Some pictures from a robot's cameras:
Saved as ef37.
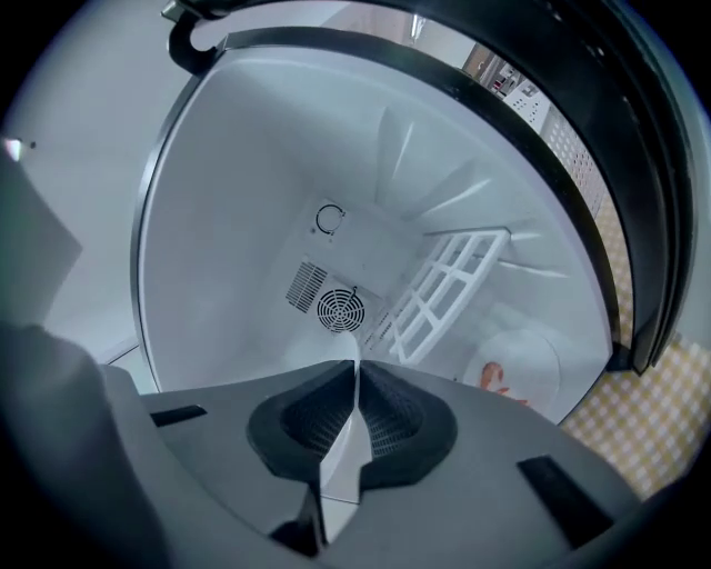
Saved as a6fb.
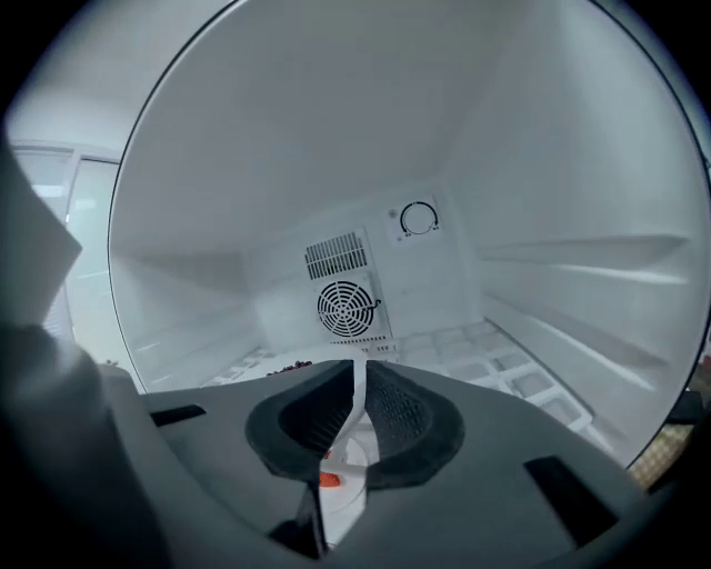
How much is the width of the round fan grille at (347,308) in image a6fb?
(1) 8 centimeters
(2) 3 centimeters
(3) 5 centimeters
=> 1
